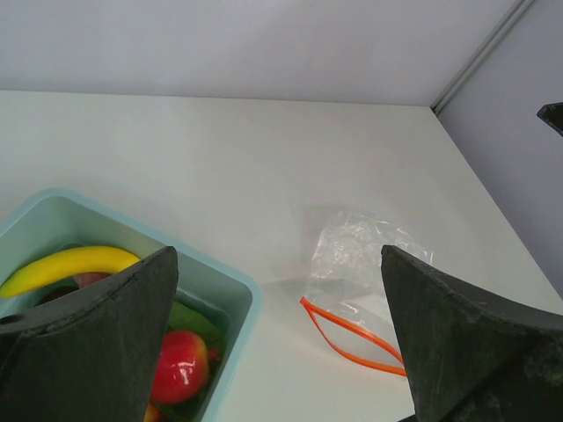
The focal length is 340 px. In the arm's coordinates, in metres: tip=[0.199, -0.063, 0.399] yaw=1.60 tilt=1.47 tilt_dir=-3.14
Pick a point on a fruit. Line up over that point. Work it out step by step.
Fruit: at (63, 264)
Going straight down, the gripper lands at: (209, 368)
Offset right in the picture: about -0.185 m
Offset up in the picture: about 0.107 m
Picture right, in the arm's axes = (cos(yaw), sin(yaw)) = (cos(1.60), sin(1.60)) = (-0.029, 1.000)
Picture up, in the arm's axes = (-sin(yaw), cos(yaw)) = (-1.000, -0.029)
Move = offset right * picture right + offset up * picture up = -0.185 * (-0.029, 1.000) + 0.107 * (-1.000, -0.029) = (-0.102, -0.188) m
Target = tip + move = (0.199, -0.063) + (-0.102, -0.188) = (0.097, -0.251) m
Distance to move = sqrt((-0.102)^2 + (-0.188)^2) = 0.214 m
Lined up to begin with (within 0.02 m)? 0.214 >= 0.02, so no
